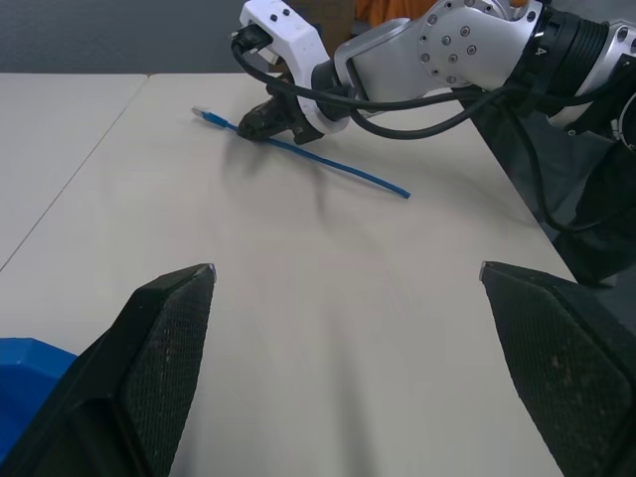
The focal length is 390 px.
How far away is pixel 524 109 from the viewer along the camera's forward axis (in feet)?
0.873

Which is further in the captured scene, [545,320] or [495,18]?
[495,18]

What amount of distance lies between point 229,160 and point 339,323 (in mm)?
207

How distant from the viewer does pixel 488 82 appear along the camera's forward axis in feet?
0.848

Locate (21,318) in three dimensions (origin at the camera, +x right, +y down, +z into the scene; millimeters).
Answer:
(-193, 51, 251)

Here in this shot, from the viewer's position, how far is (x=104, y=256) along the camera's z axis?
0.292 metres

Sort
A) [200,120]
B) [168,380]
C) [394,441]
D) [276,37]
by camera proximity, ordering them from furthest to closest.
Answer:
1. [200,120]
2. [276,37]
3. [394,441]
4. [168,380]

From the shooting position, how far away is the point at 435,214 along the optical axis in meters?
0.330

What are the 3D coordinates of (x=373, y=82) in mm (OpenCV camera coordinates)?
(40, -115, 285)

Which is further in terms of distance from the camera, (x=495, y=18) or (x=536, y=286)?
(x=495, y=18)

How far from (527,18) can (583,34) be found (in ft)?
0.121

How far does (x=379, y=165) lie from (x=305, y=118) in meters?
0.088

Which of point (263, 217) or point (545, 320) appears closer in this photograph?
point (545, 320)

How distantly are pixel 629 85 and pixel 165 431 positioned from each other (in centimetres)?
31.4

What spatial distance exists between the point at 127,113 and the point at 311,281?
0.333 meters

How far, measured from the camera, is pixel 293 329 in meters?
0.245

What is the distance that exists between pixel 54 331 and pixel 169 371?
22.5 centimetres

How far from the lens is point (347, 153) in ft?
1.273

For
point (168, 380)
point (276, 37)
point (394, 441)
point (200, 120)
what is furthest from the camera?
point (200, 120)

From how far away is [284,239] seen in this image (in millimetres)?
304

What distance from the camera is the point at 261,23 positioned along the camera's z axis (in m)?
0.290

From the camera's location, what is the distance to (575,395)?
66mm

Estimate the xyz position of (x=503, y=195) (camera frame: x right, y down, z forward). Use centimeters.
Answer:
(16.9, -4.1, 35.6)
